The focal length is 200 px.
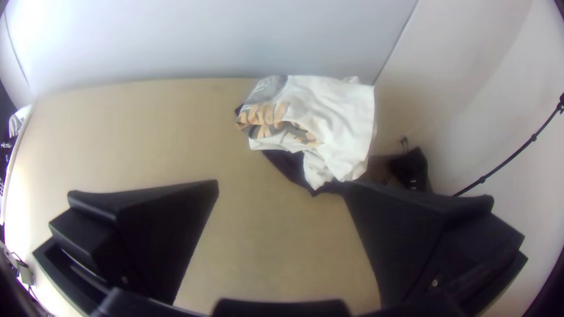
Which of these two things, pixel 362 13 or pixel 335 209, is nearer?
pixel 335 209

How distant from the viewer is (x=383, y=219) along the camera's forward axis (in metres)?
0.07

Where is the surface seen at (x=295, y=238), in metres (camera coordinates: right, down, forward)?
(0.024, 0.192, 0.338)

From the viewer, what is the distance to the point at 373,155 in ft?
4.51

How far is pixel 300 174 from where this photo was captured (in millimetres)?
404

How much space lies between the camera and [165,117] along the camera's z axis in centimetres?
43.3

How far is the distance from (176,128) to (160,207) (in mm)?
420

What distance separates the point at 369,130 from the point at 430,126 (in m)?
1.26

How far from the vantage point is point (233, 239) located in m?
0.32

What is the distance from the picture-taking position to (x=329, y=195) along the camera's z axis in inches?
15.70

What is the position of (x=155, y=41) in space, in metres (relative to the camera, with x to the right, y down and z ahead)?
(-0.404, -0.296, 0.501)

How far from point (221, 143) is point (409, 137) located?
1.33m

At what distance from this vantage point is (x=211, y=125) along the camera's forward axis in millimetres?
447

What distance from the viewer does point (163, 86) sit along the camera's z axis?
48.9 centimetres

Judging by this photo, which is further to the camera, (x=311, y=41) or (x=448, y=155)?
(x=448, y=155)

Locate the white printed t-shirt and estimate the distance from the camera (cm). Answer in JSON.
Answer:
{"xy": [335, 112], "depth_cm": 34.5}

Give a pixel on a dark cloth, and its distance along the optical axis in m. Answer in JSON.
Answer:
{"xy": [291, 167], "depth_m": 0.411}

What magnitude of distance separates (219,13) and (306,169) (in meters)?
0.48

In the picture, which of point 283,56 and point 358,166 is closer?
point 358,166
